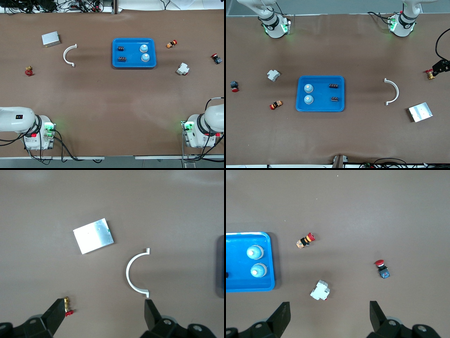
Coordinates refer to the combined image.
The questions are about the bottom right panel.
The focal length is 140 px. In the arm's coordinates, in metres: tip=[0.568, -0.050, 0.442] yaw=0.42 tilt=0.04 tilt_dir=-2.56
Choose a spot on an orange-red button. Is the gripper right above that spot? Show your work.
Orange-red button: at (306, 239)
Spot straight below the gripper: (338, 255)
Error right in the image ≈ -0.136 m
Error up in the image ≈ 0.073 m
Image right, in the arm's axes = (cos(yaw), sin(yaw)) = (cos(0.42), sin(0.42)) = (0.913, 0.408)
Image up, in the arm's axes = (-sin(yaw), cos(yaw)) = (-0.408, 0.913)
Move = error right × image right + error up × image up = -0.136 × (0.913, 0.408) + 0.073 × (-0.408, 0.913) = (-0.154, 0.011) m
New position = tip + move = (0.568, -0.050) + (-0.154, 0.011) = (0.414, -0.039) m
Length of the move = √((-0.154)² + 0.011²) = 0.154 m
Lined up (within 0.02 m)? 0.154 ≥ 0.02, so no
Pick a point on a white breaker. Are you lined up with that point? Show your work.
White breaker: at (320, 290)
Spot straight below the gripper: (338, 255)
Error right in the image ≈ -0.083 m
Error up in the image ≈ -0.150 m
Image right, in the arm's axes = (cos(yaw), sin(yaw)) = (cos(0.42), sin(0.42)) = (0.913, 0.408)
Image up, in the arm's axes = (-sin(yaw), cos(yaw)) = (-0.408, 0.913)
Move = error right × image right + error up × image up = -0.083 × (0.913, 0.408) + (-0.150) × (-0.408, 0.913) = (-0.015, -0.171) m
New position = tip + move = (0.568, -0.050) + (-0.015, -0.171) = (0.553, -0.221) m
Length of the move = √((-0.015)² + (-0.171)²) = 0.172 m
Lined up (within 0.02 m)? 0.172 ≥ 0.02, so no
